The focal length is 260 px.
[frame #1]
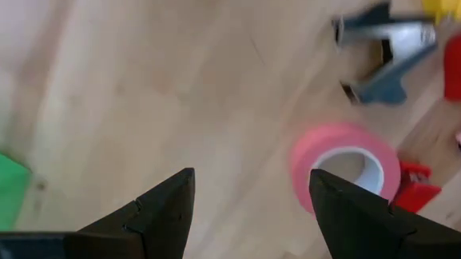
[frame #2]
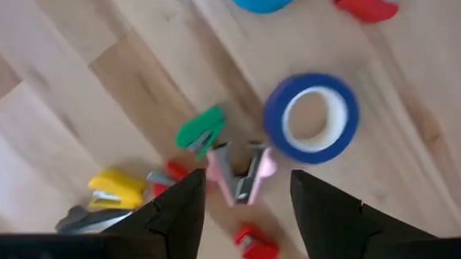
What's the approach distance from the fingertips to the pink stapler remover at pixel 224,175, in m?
0.073 m
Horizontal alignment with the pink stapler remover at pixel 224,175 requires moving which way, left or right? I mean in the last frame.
Left
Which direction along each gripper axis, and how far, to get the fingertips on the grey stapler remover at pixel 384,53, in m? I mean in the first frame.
Right by 0.077 m, up by 0.052 m, forward by 0.056 m
